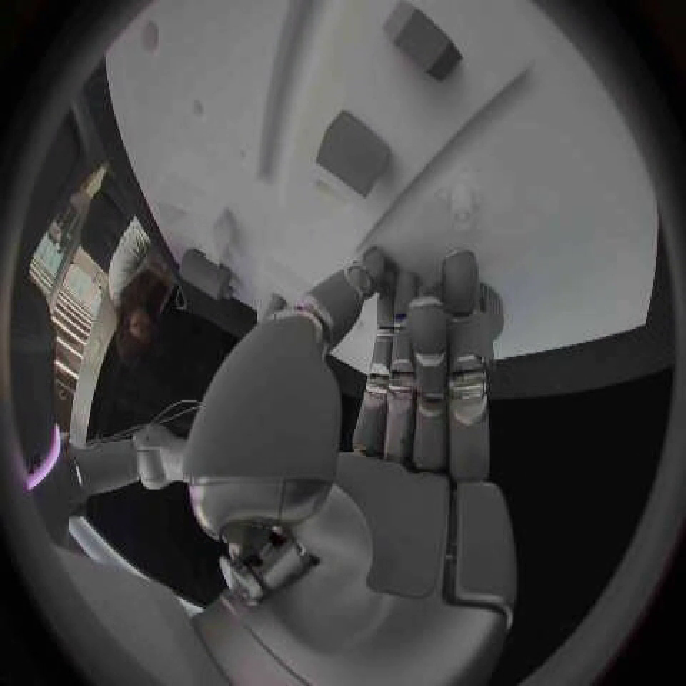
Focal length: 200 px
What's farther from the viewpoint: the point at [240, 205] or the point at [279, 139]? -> That's the point at [240, 205].
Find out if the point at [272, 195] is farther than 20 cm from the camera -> No.
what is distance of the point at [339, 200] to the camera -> The camera is 8.5 cm from the point at [339, 200].
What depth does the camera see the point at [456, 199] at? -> I'd say 6.5 cm.
